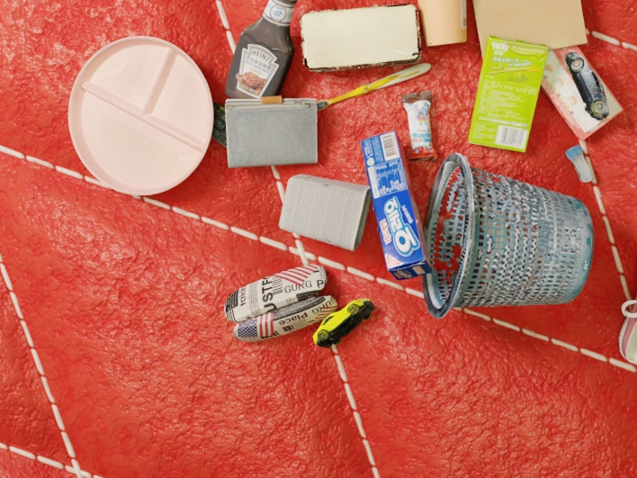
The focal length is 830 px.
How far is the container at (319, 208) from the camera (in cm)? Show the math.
Opposite edges: (283, 199), (366, 220)
Actual size ≈ 12.5 cm
Size in the image = √((366 - 283)² + (220 - 199)²) = 86 px
Depth = focal length · actual size / size in the image = 830 · 12.5 / 86 = 120.6 cm
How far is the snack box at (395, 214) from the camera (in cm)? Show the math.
Opposite edges: (378, 135), (410, 278)
Actual size ≈ 20.6 cm
Size in the image = √((410 - 378)² + (278 - 135)²) = 147 px
Depth = focal length · actual size / size in the image = 830 · 20.6 / 147 = 116.3 cm
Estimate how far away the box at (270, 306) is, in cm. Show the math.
Opposite edges: (226, 316), (326, 280)
Actual size ≈ 16.0 cm
Size in the image = √((326 - 226)² + (316 - 280)²) = 106 px
Depth = focal length · actual size / size in the image = 830 · 16.0 / 106 = 125.3 cm
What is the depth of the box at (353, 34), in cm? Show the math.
Opposite edges: (301, 44), (421, 35)
Actual size ≈ 17.0 cm
Size in the image = √((421 - 301)² + (44 - 35)²) = 120 px
Depth = focal length · actual size / size in the image = 830 · 17.0 / 120 = 117.6 cm
